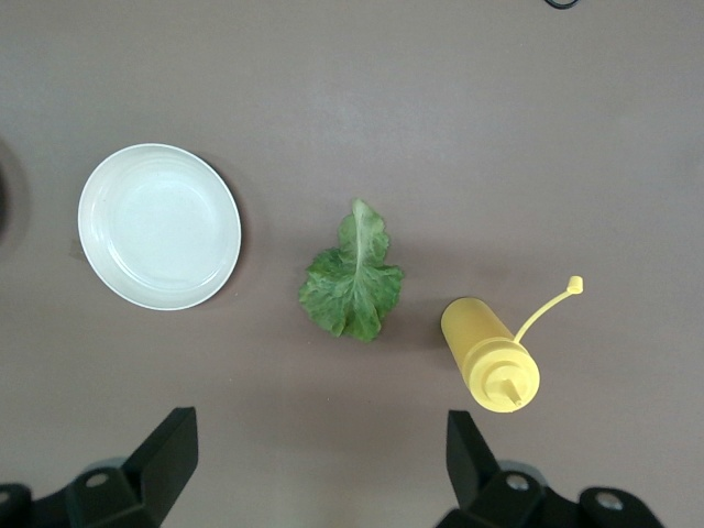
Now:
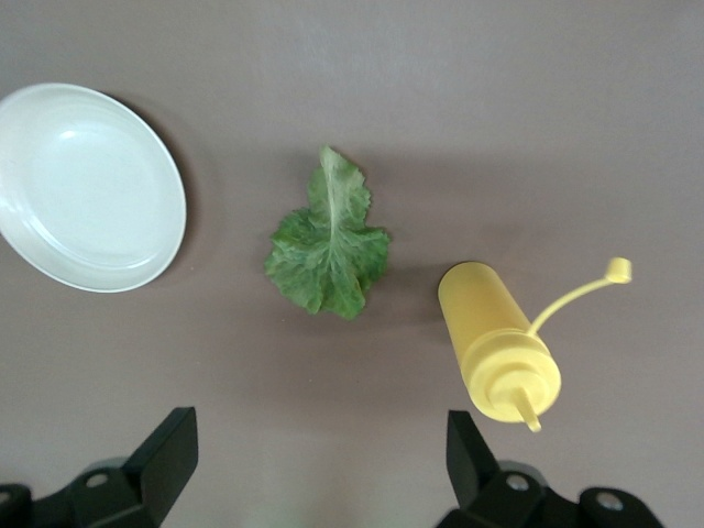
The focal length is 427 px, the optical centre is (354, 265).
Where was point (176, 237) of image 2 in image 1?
[229, 266]
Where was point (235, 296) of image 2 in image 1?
[270, 320]
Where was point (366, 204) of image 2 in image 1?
[386, 246]
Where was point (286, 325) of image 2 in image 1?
[311, 347]
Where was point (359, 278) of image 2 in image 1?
[376, 307]
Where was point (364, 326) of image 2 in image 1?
[378, 350]
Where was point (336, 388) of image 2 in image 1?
[350, 407]
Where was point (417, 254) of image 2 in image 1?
[424, 289]
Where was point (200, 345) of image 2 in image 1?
[235, 363]
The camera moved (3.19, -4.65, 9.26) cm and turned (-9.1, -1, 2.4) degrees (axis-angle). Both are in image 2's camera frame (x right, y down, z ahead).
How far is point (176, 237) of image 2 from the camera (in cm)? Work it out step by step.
Same point in image 1: (229, 266)
Lens distortion: small
Corrected for the turn = (229, 266) rotated by (9.1, 1, -2.4) degrees = (234, 203)
Parallax in x = 234 - 176 = 58 px
Pixels from centre = 234 - 354 = -120 px
Depth = (focal length × move right - pixels from centre × move ahead) / parallax = (427 × 3.19 - (-120) × 9.26) / 58 = (1362.13 - (-1111.2)) / 58 = 2473.33 / 58 = 42.6 cm
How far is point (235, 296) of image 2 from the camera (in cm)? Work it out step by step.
Same point in image 1: (270, 320)
Lens distortion: small
Corrected for the turn = (270, 320) rotated by (9.1, 1, -2.4) degrees = (279, 255)
Parallax in x = 279 - 235 = 44 px
Pixels from centre = 279 - 354 = -75 px
Depth = (focal length × move right - pixels from centre × move ahead) / parallax = (427 × 3.19 - (-75) × 9.26) / 44 = (1362.13 - (-694.5)) / 44 = 2056.63 / 44 = 46.7 cm
